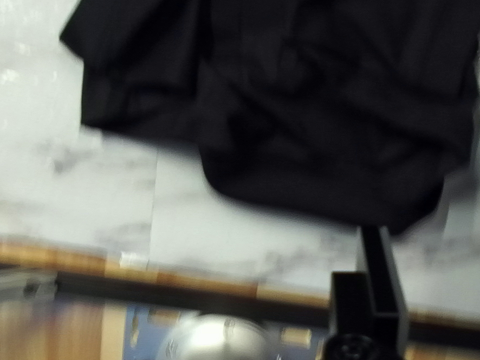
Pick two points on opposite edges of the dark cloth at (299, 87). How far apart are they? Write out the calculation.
True span: about 29.9 cm
Endpoints: (83, 87), (476, 87)
Apparent span = 476 - 83 = 393 px
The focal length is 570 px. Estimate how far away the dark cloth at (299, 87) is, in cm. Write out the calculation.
Distance from the camera = focal length * true span / apparent span = 570 * 29.9 / 393 = 43.4 cm
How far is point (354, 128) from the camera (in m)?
0.45
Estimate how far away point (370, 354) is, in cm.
10.4
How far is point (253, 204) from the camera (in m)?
0.45
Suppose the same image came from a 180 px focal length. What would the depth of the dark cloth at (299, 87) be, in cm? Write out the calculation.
Distance from the camera = focal length * true span / apparent span = 180 * 29.9 / 393 = 13.7 cm
